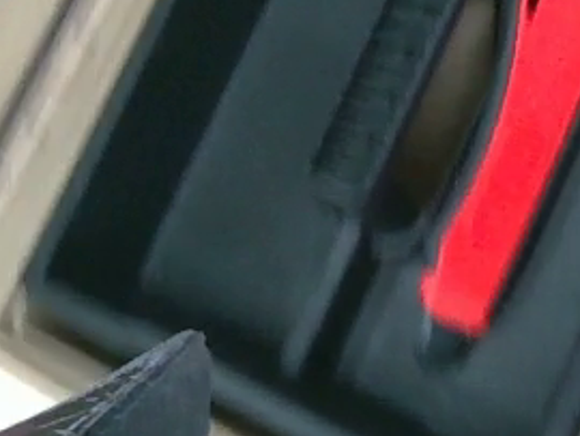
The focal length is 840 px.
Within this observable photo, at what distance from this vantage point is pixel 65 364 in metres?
0.317

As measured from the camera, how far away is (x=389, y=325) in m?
0.307

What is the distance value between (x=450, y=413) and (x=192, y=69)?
0.540 feet

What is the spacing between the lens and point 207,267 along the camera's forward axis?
345 millimetres

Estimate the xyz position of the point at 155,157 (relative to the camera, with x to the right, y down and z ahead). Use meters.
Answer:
(-0.051, -0.023, 0.343)

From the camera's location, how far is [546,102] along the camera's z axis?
0.279m

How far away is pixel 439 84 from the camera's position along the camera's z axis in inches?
10.86

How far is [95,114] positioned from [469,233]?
14.4 cm

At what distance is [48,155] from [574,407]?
207mm

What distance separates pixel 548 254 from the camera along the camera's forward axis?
286mm

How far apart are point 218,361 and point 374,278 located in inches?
2.53

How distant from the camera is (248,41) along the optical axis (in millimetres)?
357

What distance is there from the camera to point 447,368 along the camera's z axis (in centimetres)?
29.4

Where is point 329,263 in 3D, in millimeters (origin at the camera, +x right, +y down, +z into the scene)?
(15, 16, 301)

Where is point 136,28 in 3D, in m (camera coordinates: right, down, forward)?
(-0.055, -0.070, 0.327)

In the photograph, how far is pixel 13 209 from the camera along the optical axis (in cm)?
32.5

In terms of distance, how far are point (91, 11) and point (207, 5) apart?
42mm
